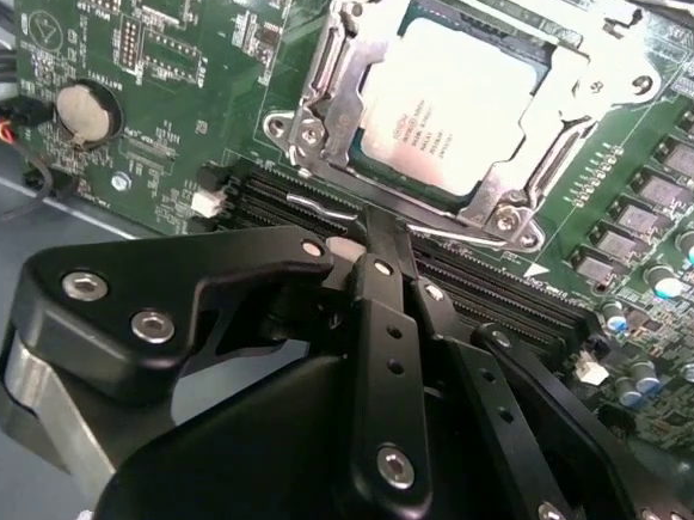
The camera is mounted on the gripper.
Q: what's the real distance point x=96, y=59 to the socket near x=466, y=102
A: 0.126 metres
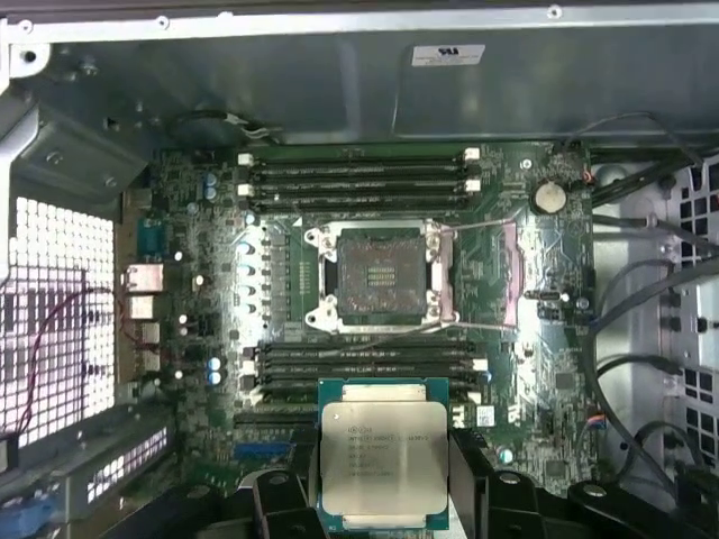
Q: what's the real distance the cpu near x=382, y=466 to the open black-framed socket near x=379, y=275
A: 0.166 metres
